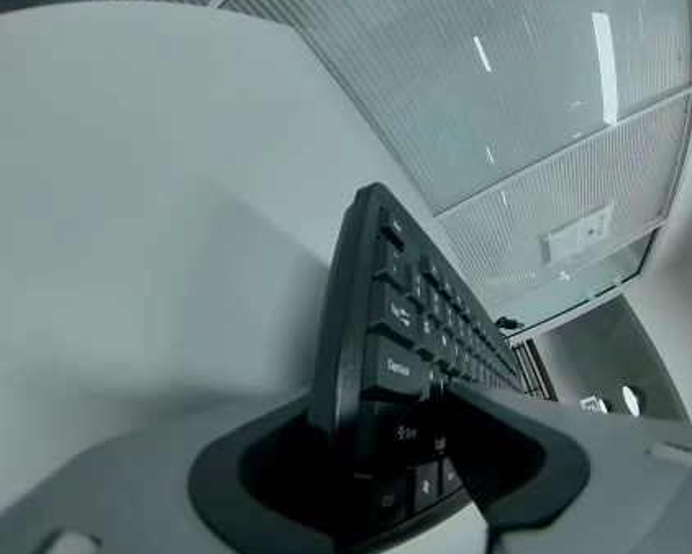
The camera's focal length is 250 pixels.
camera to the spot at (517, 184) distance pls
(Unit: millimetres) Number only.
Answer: 881
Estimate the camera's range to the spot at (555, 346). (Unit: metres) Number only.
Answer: 3.158
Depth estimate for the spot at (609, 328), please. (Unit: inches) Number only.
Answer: 95.2
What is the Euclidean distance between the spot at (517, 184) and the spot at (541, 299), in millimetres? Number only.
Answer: 1314
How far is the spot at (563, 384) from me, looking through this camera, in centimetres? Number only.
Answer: 294.7
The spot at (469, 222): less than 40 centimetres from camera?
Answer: No
